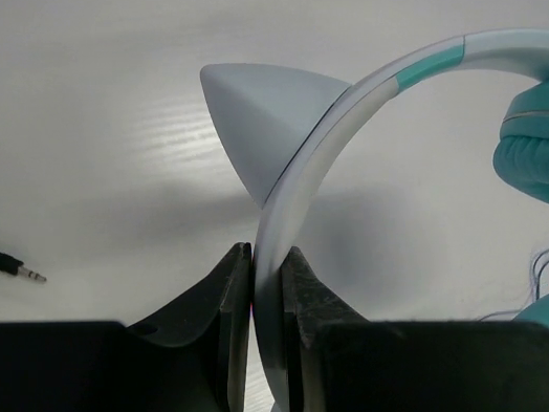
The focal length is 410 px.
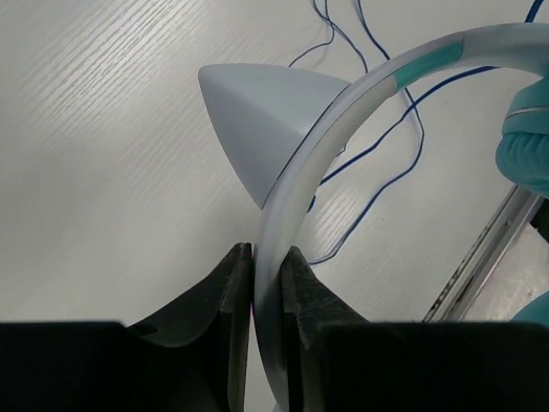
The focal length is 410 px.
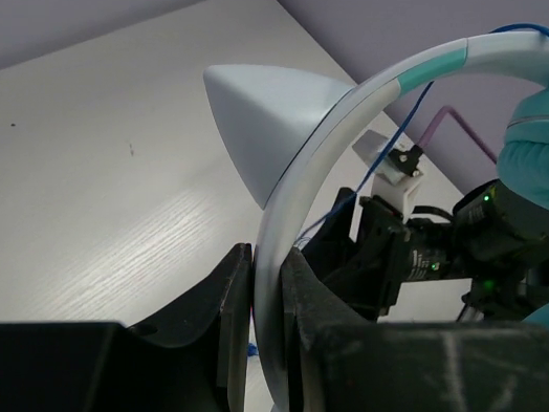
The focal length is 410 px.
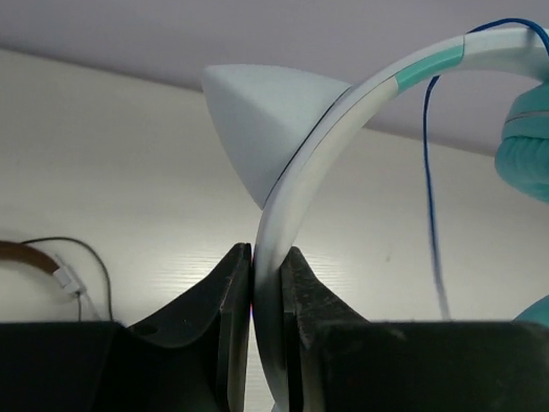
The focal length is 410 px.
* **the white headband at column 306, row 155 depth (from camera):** 5 inches
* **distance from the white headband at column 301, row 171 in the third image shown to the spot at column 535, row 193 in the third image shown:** 3 inches
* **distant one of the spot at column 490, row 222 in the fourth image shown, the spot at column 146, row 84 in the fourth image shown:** the spot at column 490, row 222 in the fourth image shown
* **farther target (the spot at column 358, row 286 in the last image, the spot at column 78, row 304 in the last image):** the spot at column 358, row 286 in the last image
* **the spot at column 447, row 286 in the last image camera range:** 22 inches
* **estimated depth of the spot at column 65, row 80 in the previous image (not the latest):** 23 inches
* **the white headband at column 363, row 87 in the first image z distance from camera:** 5 inches
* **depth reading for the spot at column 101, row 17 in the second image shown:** 11 inches
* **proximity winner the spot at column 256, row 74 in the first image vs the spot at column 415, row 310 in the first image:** the spot at column 256, row 74 in the first image
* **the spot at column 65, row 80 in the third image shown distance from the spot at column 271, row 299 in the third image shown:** 23 inches
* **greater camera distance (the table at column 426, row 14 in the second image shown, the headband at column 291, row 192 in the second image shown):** the table
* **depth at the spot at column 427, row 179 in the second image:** 14 inches
